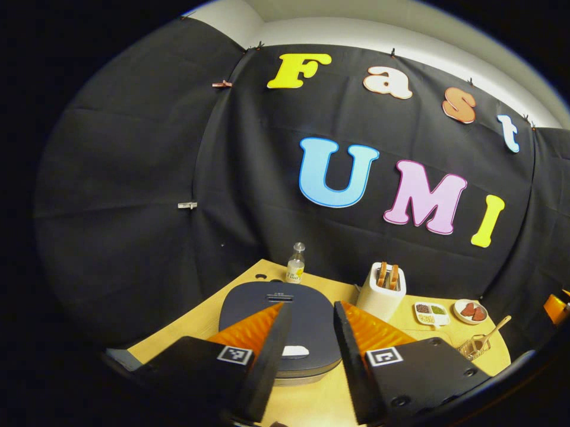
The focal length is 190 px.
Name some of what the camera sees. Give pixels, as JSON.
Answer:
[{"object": "holder", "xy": [474, 348]}, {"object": "dark rice cooker", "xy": [311, 322]}]

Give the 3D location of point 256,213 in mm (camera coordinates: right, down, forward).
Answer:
(-128, 1, 848)

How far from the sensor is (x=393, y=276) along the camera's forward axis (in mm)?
469

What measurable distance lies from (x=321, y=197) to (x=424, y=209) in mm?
445

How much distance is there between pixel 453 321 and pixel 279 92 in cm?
142.0

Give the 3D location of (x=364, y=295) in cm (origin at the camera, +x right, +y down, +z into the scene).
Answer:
(23.8, 28.9, 49.8)

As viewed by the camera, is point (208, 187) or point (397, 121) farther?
point (208, 187)

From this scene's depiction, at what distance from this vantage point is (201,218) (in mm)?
921

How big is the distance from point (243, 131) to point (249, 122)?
0.06 meters

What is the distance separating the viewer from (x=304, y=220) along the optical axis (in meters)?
0.80

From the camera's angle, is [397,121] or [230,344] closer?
[230,344]

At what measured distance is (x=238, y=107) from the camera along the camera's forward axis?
806mm

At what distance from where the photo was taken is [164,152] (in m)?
0.67

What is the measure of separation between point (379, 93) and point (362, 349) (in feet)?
3.19

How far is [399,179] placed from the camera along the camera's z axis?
2.135 ft

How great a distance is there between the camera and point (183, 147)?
76.0cm

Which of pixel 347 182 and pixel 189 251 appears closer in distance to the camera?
pixel 347 182

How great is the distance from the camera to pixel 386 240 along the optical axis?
695 millimetres
